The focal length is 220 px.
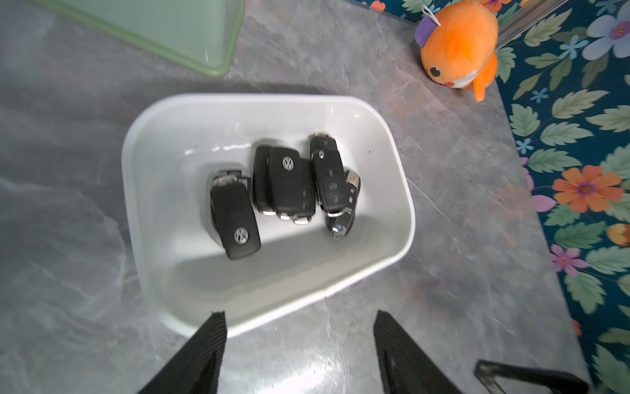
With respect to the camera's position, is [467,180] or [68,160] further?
[467,180]

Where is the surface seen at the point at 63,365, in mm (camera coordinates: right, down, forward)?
(-173, 112, 156)

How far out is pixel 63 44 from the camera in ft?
0.640

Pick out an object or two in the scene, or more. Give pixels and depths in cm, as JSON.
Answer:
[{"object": "glossy fob", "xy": [347, 204], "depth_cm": 25.2}]

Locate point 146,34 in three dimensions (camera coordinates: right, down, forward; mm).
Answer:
(-152, -147, 211)

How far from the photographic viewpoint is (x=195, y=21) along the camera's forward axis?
19.4 cm

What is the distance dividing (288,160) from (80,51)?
209 millimetres

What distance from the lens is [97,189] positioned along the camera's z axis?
0.184 meters

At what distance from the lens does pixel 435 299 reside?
1.011 feet

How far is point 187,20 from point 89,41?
0.321 feet

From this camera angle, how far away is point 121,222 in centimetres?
18.6

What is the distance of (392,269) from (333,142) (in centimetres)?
17.2

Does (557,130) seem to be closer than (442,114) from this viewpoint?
No

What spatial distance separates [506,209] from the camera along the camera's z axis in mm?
431

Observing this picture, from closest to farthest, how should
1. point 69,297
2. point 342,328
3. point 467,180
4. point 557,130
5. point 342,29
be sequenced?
point 69,297
point 342,328
point 342,29
point 467,180
point 557,130

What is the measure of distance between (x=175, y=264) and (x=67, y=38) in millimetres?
214

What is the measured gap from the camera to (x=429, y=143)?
375 mm

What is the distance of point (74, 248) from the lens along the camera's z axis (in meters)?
0.171
